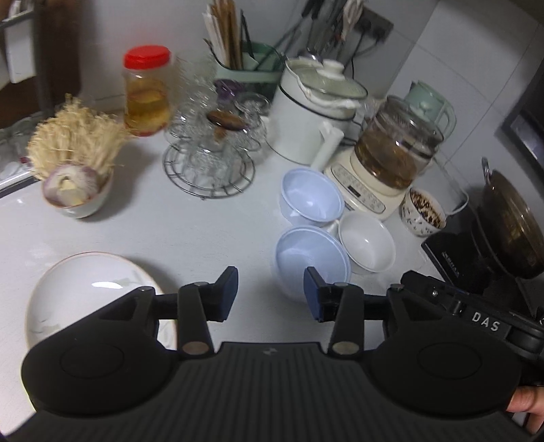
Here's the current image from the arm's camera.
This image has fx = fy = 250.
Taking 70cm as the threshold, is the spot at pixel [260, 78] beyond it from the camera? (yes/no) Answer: no
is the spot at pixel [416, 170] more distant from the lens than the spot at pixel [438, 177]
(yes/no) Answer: no
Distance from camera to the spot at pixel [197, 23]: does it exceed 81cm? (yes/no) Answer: no
